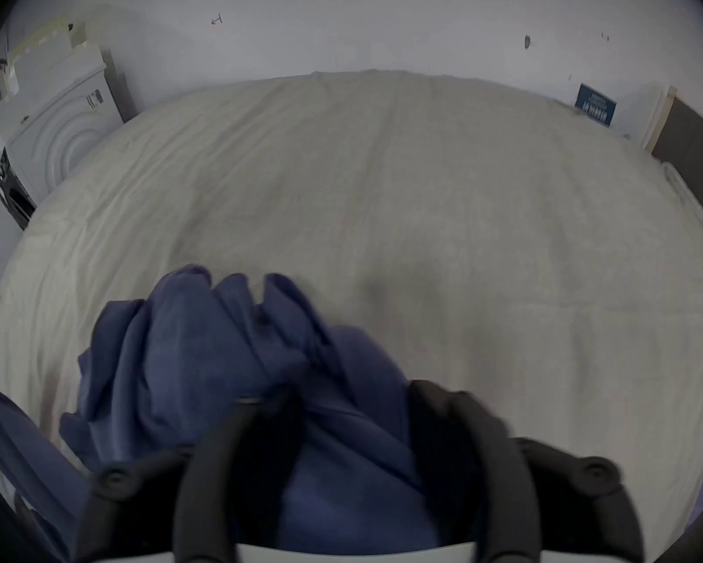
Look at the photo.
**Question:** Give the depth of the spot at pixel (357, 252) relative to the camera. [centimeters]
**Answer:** 15.8 cm.

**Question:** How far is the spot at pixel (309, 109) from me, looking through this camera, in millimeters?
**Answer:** 315 mm.

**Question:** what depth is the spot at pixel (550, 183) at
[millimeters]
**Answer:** 196 mm.

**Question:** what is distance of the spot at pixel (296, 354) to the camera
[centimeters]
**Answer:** 11.6 cm.

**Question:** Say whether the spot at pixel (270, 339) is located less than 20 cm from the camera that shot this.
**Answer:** Yes.

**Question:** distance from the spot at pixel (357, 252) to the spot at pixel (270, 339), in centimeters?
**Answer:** 7.6 cm.

